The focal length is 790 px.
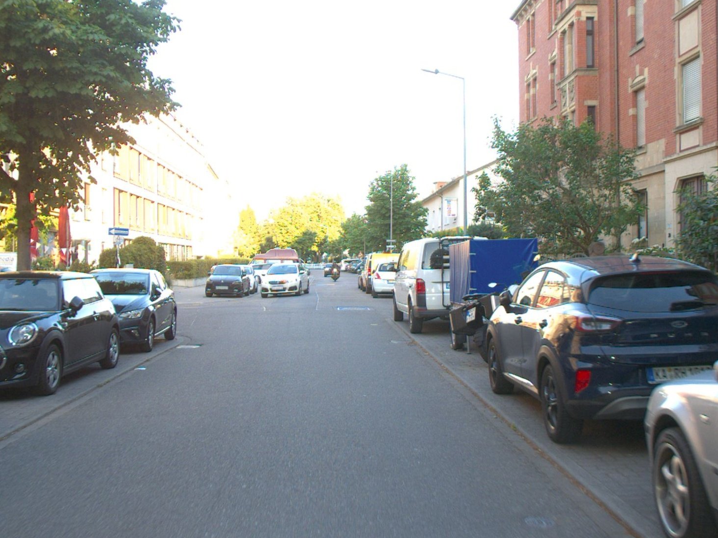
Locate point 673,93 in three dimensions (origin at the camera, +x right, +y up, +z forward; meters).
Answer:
(10.42, 5.57, 26.43)

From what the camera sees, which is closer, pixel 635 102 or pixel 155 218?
pixel 635 102

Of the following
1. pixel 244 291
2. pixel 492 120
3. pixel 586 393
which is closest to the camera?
pixel 586 393

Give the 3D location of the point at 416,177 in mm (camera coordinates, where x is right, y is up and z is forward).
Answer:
(5059, 7582, 69181)

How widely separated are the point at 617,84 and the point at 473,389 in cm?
2488

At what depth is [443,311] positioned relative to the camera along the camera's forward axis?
1661cm

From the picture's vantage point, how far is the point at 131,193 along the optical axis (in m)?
62.4

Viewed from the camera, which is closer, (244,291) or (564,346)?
(564,346)

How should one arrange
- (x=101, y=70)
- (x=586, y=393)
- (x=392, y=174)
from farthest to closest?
(x=392, y=174), (x=101, y=70), (x=586, y=393)

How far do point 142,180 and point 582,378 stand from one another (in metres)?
63.5

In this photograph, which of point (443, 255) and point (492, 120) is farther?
point (492, 120)

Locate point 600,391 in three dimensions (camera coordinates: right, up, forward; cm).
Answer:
(190, -92, 630)

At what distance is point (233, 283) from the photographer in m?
36.6

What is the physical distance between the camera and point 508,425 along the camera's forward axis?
767 cm

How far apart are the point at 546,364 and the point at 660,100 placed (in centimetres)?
2325

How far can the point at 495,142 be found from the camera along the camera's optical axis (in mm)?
19782

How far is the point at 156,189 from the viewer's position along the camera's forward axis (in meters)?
71.1

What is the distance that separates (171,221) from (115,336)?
6847 cm

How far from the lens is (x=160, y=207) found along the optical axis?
7348 cm

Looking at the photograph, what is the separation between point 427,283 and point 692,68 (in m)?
14.2

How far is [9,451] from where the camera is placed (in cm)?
679

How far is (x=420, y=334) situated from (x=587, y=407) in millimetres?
10935

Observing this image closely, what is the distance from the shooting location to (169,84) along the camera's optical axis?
15555 millimetres
